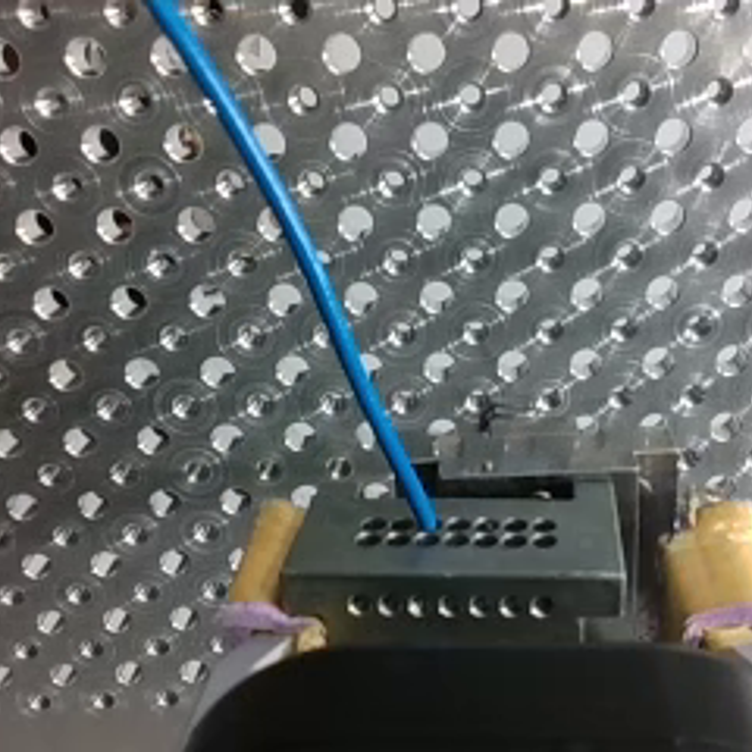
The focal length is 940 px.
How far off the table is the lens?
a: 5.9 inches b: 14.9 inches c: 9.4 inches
c: 9.4 inches
